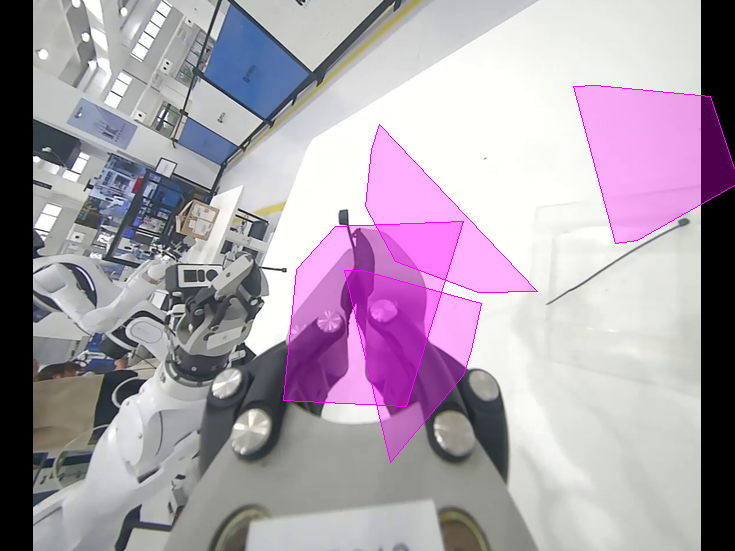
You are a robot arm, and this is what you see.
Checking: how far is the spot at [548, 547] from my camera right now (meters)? 0.19 m
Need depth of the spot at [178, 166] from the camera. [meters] 4.23 m
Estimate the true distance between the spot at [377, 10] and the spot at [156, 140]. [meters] 4.04 m
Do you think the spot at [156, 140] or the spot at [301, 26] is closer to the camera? The spot at [301, 26]
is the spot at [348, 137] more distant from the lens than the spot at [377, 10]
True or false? False
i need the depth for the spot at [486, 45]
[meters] 0.34 m
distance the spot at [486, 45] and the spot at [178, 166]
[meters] 5.37 m
